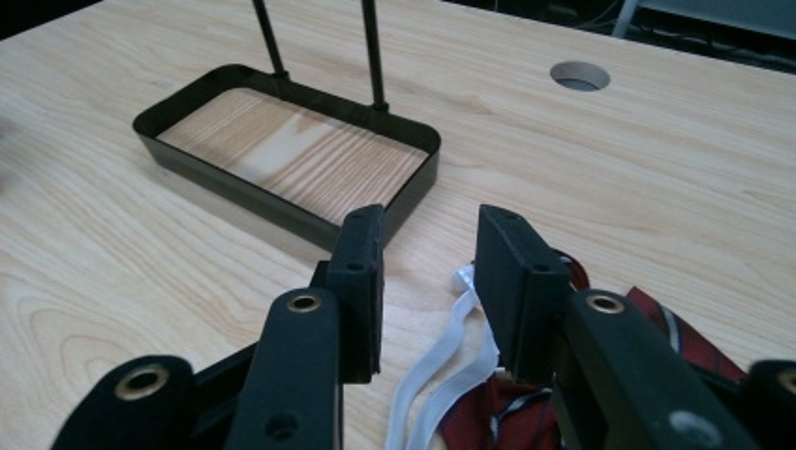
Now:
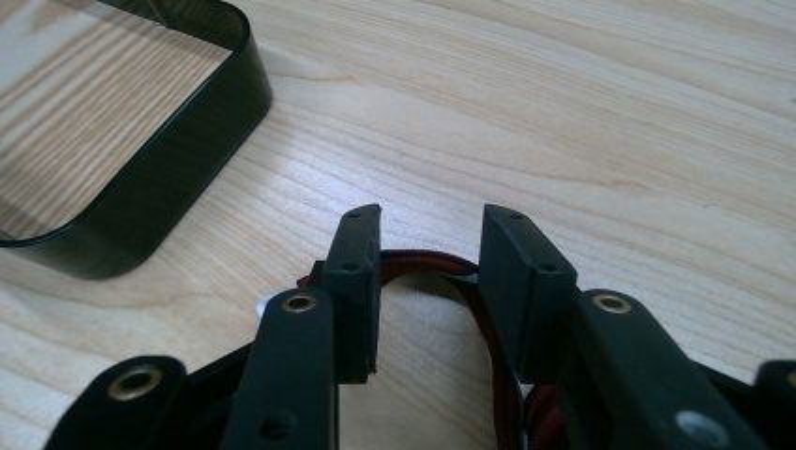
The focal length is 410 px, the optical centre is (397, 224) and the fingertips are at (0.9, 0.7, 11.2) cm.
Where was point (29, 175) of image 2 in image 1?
[315, 204]
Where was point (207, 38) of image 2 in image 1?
[403, 141]
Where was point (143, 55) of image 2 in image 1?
[364, 147]
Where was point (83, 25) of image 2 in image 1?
[326, 130]
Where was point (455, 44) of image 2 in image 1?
[539, 151]
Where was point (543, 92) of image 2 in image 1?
[595, 180]
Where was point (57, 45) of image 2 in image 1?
[314, 140]
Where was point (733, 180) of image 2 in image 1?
[710, 230]
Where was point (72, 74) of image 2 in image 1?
[326, 155]
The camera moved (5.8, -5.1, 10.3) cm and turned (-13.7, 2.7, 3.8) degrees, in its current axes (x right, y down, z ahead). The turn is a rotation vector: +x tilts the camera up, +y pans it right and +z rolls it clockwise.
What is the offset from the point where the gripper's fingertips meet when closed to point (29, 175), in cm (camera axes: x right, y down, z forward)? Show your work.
In image 1: (315, 204)
Lens distortion: small
With the camera's turn undone = (315, 204) rotated by (13.7, -2.7, -3.8) degrees = (286, 108)
Disparity in x = 286 - 29 = 257 px
Pixels from centre = 286 - 397 = -111 px
Depth = (focal length * move right - pixels from centre * move ahead) / disparity = (410 * 5.8 - (-111) * 10.3) / 257 = (2378 - (-1143.3)) / 257 = 3521.3 / 257 = 13.7 cm
Right of the camera = (x - centre x) * depth / focal length = (29 - 397) * 13.7 / 410 = -12.3 cm
Down from the camera = (y - centre y) * depth / focal length = (175 - 224) * 13.7 / 410 = -1.6 cm
Offset = (right, down, depth) - fingertips = (-12.3, -1.6, 13.7) - (0.9, 0.7, 11.2) = (-13.2, -2.3, 2.5) cm
Is that point where the fingertips would close? no
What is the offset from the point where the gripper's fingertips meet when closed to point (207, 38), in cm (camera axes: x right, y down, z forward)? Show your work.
In image 1: (403, 141)
Lens distortion: small
With the camera's turn undone = (403, 141) rotated by (13.7, -2.7, -3.8) degrees = (374, 32)
Disparity in x = 374 - 207 = 167 px
Pixels from centre = 374 - 397 = -23 px
Depth = (focal length * move right - pixels from centre * move ahead) / disparity = (410 * 5.8 - (-23) * 10.3) / 167 = (2378 - (-236.9)) / 167 = 2614.9 / 167 = 15.7 cm
Right of the camera = (x - centre x) * depth / focal length = (207 - 397) * 15.7 / 410 = -7.3 cm
Down from the camera = (y - centre y) * depth / focal length = (38 - 224) * 15.7 / 410 = -7.1 cm
Offset = (right, down, depth) - fingertips = (-7.3, -7.1, 15.7) - (0.9, 0.7, 11.2) = (-8.2, -7.8, 4.5) cm
Is that point where the fingertips would close? no
